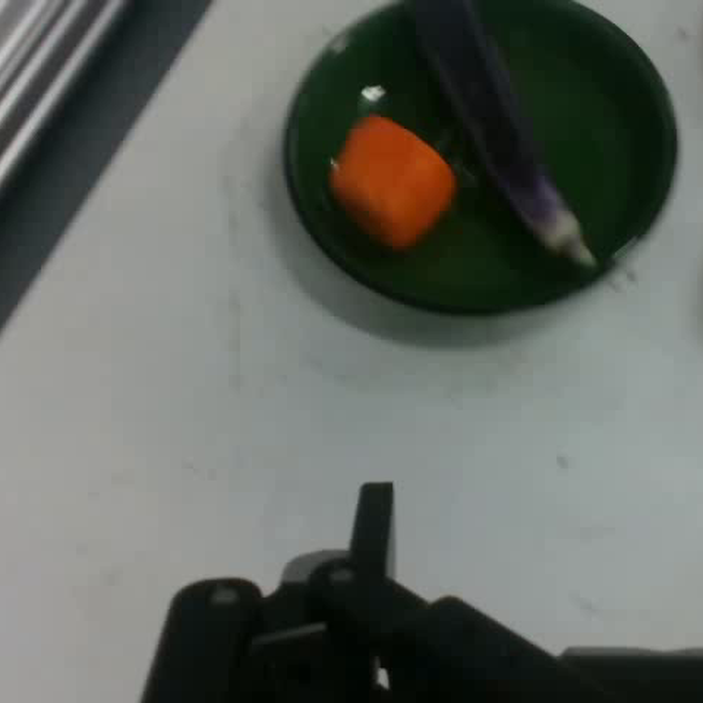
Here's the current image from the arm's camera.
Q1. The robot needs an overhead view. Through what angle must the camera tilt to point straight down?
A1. 25°

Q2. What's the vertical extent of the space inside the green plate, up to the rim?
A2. 3 centimetres

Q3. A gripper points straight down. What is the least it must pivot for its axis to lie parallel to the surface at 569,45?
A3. 42°

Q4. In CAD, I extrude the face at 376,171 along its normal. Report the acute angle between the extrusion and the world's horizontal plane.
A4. 79°

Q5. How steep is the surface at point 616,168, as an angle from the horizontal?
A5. 23°

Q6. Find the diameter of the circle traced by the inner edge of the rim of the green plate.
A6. 21 centimetres

